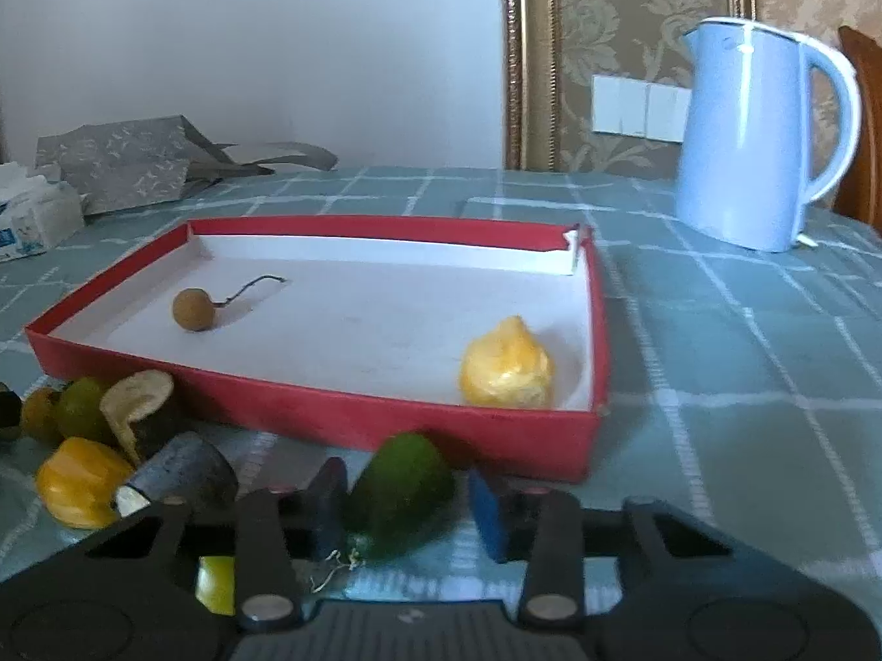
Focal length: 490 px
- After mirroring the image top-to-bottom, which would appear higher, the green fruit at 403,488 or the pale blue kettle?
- The green fruit.
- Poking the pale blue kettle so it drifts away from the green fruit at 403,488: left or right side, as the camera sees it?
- Left.
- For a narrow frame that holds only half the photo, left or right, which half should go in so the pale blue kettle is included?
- Right.
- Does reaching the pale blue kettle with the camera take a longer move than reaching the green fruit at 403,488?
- Yes.
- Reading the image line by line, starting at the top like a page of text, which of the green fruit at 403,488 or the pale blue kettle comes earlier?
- The pale blue kettle.
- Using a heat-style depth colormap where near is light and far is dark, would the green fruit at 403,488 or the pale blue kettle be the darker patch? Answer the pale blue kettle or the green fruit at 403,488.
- The pale blue kettle.
